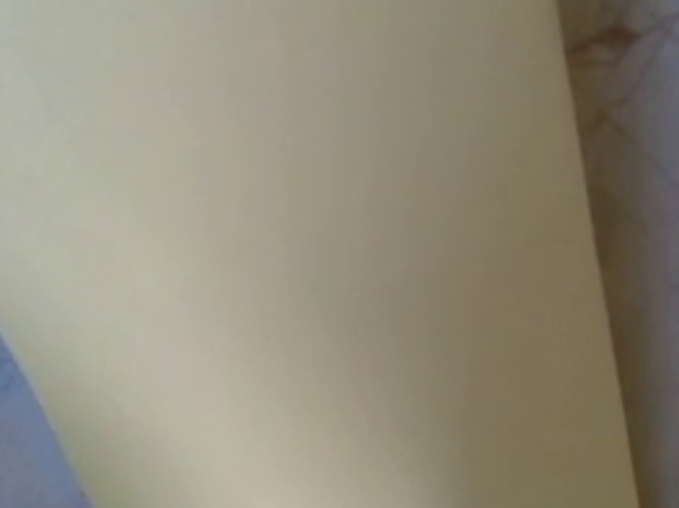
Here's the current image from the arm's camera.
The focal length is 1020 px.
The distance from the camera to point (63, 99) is 116 mm.
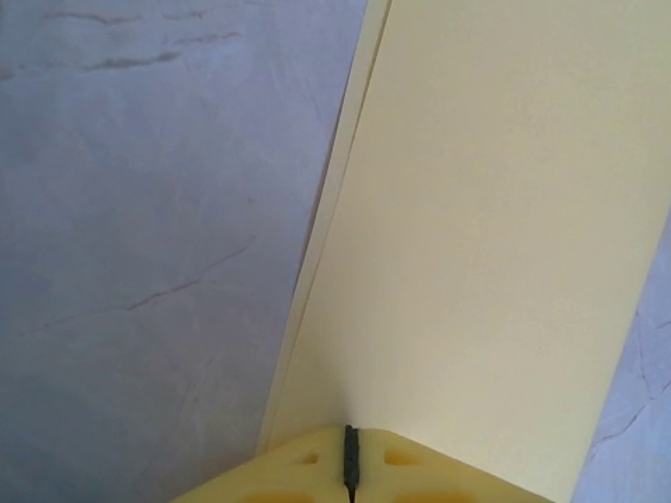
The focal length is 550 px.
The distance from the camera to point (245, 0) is 65 mm.
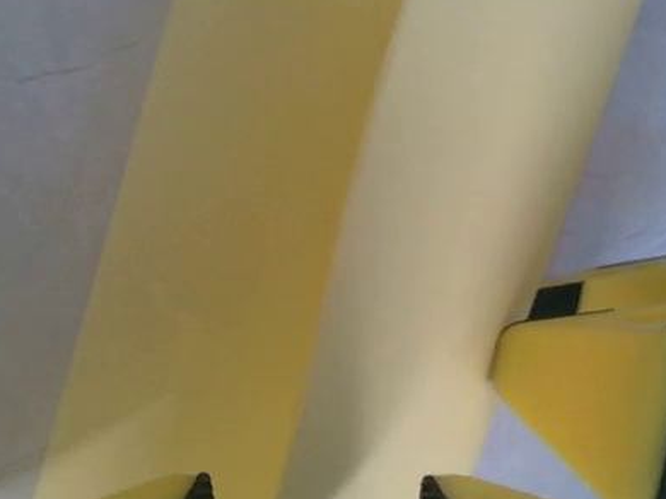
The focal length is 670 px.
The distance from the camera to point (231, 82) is 86 mm.
